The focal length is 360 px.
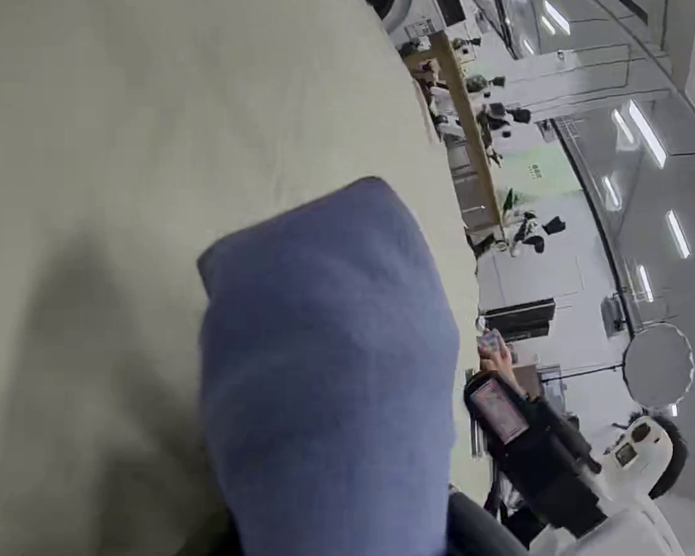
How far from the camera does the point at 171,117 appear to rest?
4.82 inches

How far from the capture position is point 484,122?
2211 mm

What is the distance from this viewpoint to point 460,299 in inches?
28.22

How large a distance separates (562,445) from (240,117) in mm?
267

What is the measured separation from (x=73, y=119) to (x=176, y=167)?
0.044 metres

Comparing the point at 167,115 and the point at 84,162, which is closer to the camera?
the point at 84,162

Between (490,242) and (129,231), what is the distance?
14.836 ft

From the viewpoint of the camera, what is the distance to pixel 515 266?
15.840 feet

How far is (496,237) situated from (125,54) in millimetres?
4500

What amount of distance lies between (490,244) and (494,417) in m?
4.347

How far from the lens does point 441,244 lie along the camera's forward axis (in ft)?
2.069

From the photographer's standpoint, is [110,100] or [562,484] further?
[562,484]

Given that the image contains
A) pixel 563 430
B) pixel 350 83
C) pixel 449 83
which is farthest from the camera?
pixel 449 83

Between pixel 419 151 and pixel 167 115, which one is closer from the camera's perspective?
pixel 167 115

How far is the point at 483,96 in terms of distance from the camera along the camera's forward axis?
4.779 meters

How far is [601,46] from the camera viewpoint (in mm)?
4971

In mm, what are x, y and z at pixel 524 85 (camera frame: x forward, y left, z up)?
(5580, -3219, 3621)

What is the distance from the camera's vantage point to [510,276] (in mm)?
4850

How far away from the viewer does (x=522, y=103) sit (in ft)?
19.264

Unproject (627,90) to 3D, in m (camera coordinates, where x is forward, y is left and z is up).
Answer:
(5.059, -5.428, 3.841)

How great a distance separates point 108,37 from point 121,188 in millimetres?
64

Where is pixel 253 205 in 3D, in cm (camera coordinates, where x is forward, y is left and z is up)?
(16.2, 4.3, 3.4)

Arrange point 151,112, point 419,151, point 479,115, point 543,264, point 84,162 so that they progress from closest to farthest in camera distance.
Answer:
point 84,162
point 151,112
point 419,151
point 479,115
point 543,264
